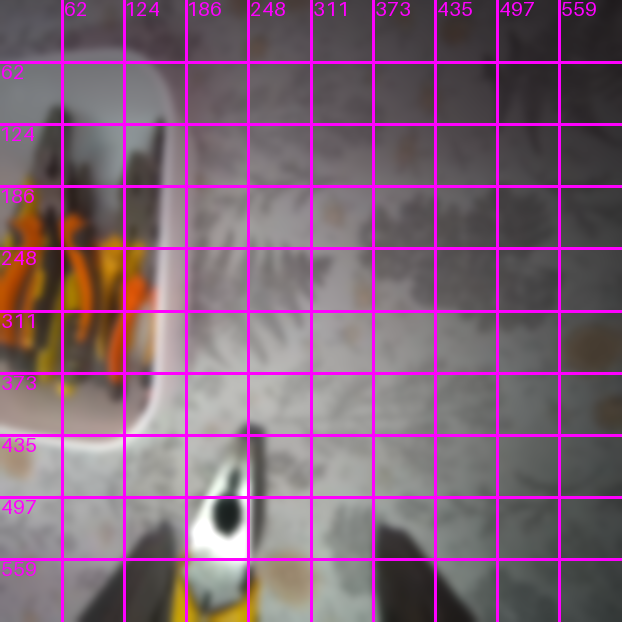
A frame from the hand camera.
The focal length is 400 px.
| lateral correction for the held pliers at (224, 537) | Left. |
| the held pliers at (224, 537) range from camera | 137 millimetres. |
